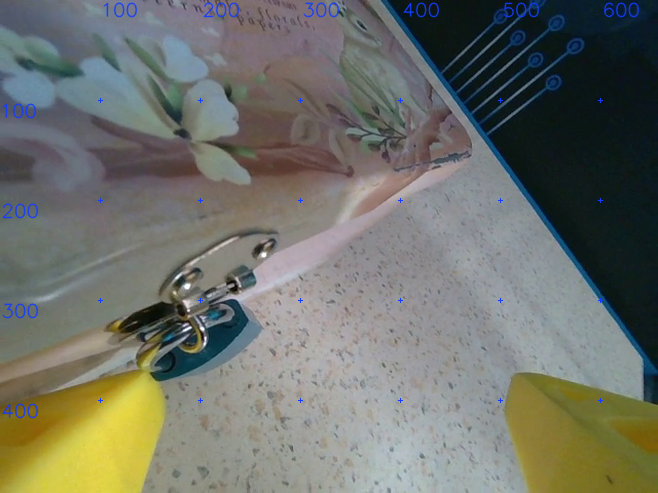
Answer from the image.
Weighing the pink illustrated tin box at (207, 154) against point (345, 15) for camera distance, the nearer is the pink illustrated tin box at (207, 154).
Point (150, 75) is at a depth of 6.7 cm.
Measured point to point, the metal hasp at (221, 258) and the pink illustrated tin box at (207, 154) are 1.8 cm apart.
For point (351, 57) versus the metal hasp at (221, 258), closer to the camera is the metal hasp at (221, 258).
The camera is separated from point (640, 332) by 48.7 cm.
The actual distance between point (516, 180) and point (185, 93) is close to 53.0 cm.
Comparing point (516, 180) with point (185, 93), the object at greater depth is point (516, 180).
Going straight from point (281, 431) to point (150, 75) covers 11.6 cm.
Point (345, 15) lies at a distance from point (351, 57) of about 2.4 cm.
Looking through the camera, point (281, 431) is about 13.7 cm away.
